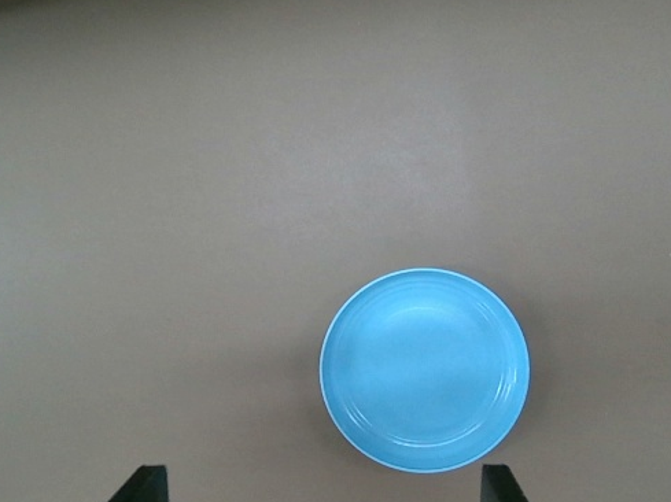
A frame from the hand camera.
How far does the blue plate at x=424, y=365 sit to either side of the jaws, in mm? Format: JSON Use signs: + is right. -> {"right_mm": 73}
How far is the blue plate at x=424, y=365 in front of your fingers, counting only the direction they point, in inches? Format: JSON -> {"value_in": 13.9}
